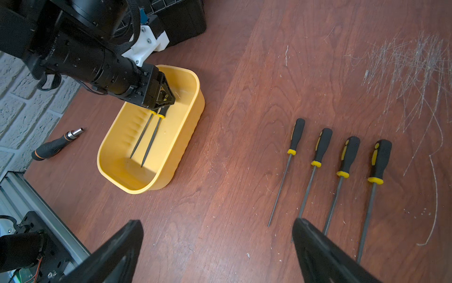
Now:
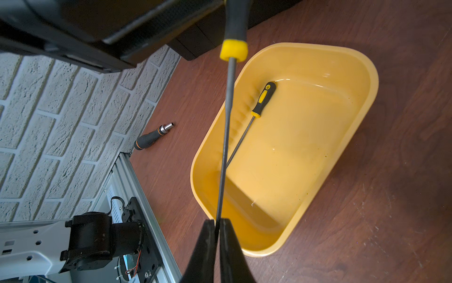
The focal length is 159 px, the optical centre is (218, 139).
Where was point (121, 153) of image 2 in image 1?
[9, 173]
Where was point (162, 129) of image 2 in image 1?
[70, 134]
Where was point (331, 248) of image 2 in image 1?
[194, 181]
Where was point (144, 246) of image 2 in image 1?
[47, 252]
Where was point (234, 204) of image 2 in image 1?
[137, 177]
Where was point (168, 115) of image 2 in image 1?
[77, 122]
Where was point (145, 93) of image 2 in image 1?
[47, 104]
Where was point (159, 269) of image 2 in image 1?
[67, 265]
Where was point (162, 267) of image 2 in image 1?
[69, 260]
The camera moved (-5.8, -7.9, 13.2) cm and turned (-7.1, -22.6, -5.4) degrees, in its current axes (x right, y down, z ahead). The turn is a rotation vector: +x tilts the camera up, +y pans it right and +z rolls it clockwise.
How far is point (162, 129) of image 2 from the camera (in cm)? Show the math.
Same point in image 1: (70, 134)
Lens distortion: small
With the camera's turn undone = (70, 134) rotated by (7.1, 22.6, 5.4) degrees = (159, 109)
Disparity in y = 109 - 129 = -20 px
Pixels from centre = 109 - 139 = -30 px
Depth = (focal length * move down - pixels from centre * move ahead) / disparity = (159 * (-7.9) - (-30) * 13.2) / (-20) = (-1256.1 - (-396)) / (-20) = -860.1 / (-20) = 43.0 cm
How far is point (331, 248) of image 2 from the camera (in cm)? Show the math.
Same point in image 1: (194, 181)
Lens distortion: small, but non-square pixels can throw off triangulation
Estimated depth ~ 18.4 cm
